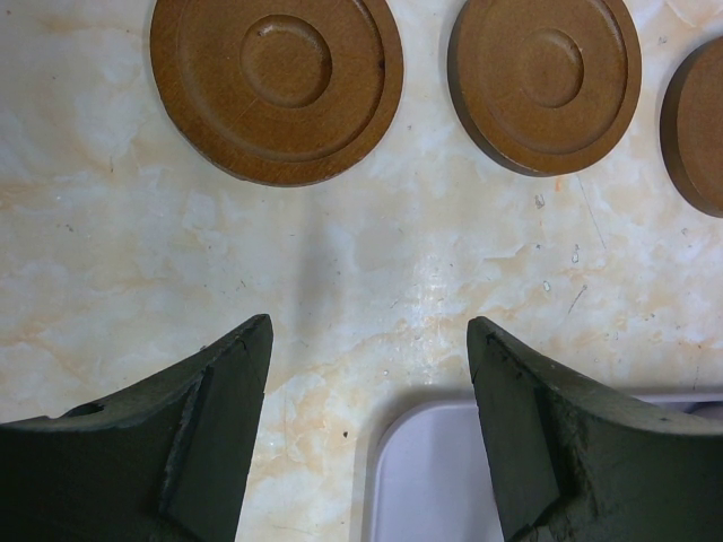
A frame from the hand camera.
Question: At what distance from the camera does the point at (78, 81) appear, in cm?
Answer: 18.2 cm

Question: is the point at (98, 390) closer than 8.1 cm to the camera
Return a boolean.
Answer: false

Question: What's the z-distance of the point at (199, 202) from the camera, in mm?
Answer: 198 mm

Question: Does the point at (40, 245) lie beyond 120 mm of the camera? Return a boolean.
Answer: true

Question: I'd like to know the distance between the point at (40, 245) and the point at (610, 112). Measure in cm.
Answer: 28.3 cm

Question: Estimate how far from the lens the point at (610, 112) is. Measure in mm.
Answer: 235 mm

